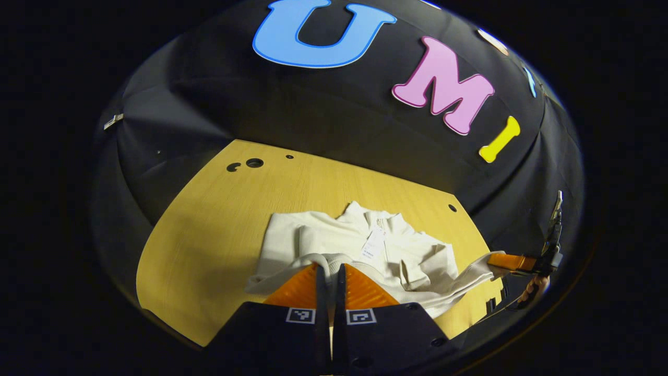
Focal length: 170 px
Question: Which of these two is further from the camera: the spot at pixel (429, 186), the spot at pixel (424, 97)? Reply in plain English.
Answer: I'd go with the spot at pixel (429, 186).

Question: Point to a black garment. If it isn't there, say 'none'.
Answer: none

Question: Is the table at (218, 229) or is the spot at pixel (330, 271) the farther one from the camera? Reply in plain English. If it isn't there, say 'none'.
Answer: The table at (218, 229) is deeper.

Question: Find a white garment and give the pixel. If it isn't there, say 'none'.
Answer: (360, 251)

Question: Taking depth into account, what's the distance between the spot at pixel (350, 188) and the spot at pixel (234, 95)? Reply in plain English.
Answer: Straight line: 0.496 m.

